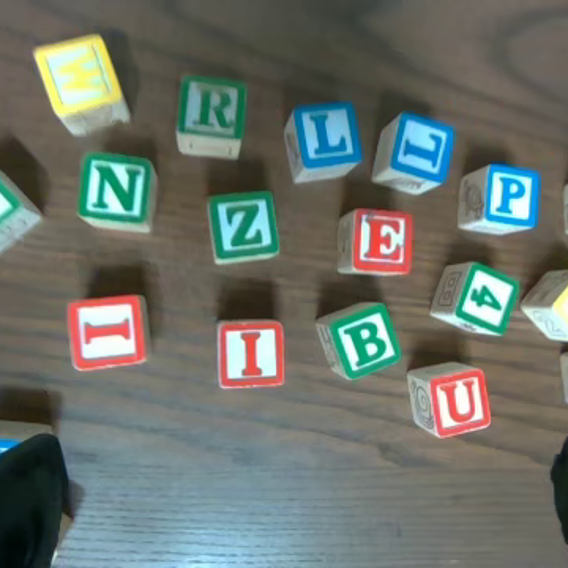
- width (the red-bordered cube at pixel [250, 340]) (millimetres): 30
- the red-bordered cube at pixel [250, 340] distance from viewpoint (millimetres): 238
